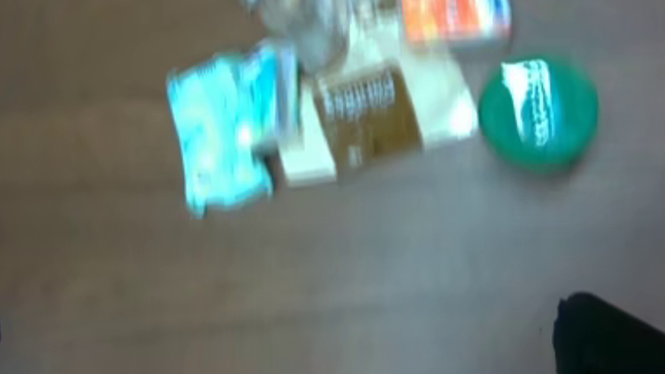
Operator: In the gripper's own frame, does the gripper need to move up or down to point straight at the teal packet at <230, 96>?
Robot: down
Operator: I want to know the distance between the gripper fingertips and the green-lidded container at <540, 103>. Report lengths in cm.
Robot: 27.3cm
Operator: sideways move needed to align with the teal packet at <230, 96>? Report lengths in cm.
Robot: 4.7cm to the left
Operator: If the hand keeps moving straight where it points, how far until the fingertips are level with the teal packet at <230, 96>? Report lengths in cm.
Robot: 35.2cm
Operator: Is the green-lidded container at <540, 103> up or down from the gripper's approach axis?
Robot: down
